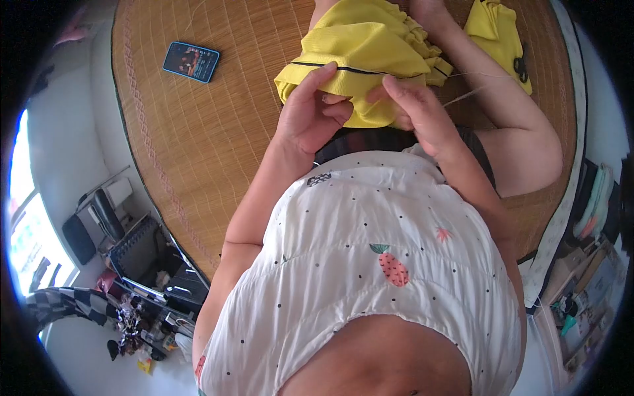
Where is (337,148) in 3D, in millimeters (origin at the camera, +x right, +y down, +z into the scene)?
(25, -88, 303)

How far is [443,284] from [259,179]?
0.24 metres

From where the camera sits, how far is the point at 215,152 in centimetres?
45.2

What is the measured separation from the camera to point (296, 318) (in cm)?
13.1

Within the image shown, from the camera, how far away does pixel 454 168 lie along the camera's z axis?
21.0 cm

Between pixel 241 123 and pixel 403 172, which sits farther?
pixel 241 123

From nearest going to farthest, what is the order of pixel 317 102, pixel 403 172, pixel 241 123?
1. pixel 317 102
2. pixel 403 172
3. pixel 241 123

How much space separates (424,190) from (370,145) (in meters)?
0.11

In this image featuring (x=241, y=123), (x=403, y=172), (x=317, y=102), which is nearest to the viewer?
(x=317, y=102)

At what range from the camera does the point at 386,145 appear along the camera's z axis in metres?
0.28

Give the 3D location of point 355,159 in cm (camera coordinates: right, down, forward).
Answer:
(4.7, -6.5, 27.1)

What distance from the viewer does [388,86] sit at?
17.8 cm

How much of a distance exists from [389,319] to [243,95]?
0.47 metres

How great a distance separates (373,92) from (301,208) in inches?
6.37

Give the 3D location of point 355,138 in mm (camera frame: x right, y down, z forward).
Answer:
(54, -105, 301)

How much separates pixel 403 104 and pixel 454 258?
0.16 metres

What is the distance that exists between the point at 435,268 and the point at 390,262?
0.135ft

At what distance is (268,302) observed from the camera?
0.443 ft

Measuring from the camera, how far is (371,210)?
18.6 centimetres

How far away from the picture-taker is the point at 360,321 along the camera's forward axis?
128 millimetres

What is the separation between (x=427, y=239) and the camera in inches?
6.39

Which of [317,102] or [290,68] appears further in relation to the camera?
[290,68]
